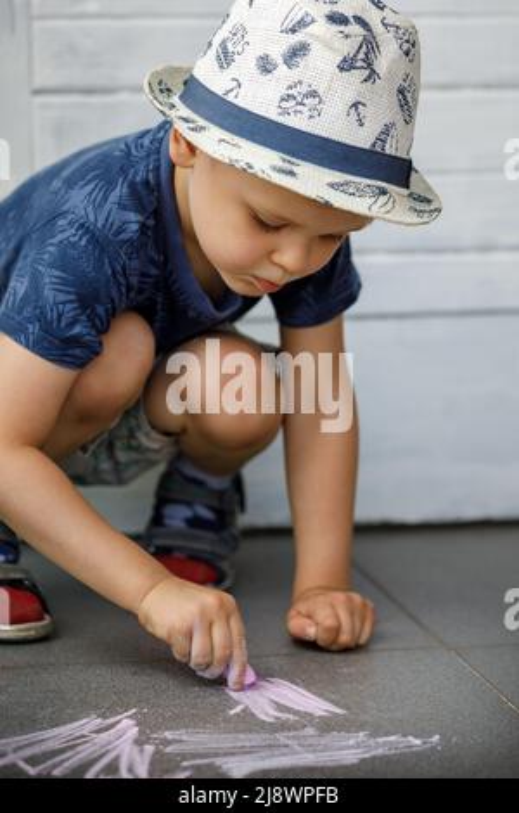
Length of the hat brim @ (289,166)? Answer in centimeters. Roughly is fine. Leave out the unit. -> 21
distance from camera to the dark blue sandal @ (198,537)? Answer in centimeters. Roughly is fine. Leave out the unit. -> 188
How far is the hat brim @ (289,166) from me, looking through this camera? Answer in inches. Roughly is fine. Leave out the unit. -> 60
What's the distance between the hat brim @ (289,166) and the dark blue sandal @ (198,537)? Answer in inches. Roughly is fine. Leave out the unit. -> 18
